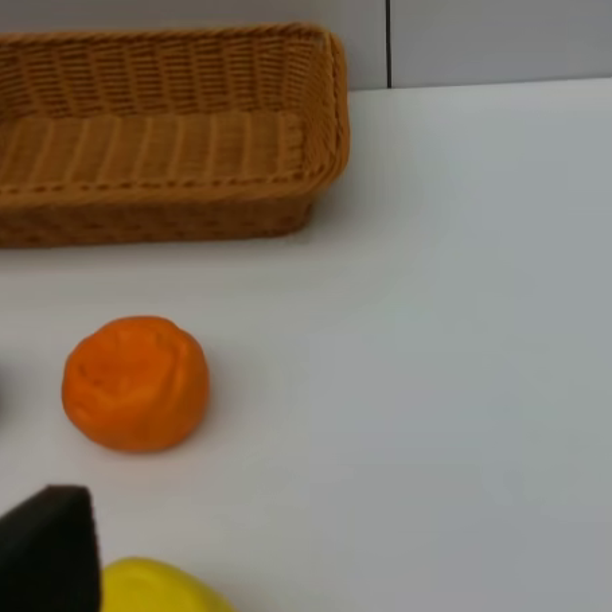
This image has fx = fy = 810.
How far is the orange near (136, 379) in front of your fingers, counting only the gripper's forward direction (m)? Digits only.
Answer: 0.277
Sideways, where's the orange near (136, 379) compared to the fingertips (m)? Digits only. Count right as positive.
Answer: -0.136
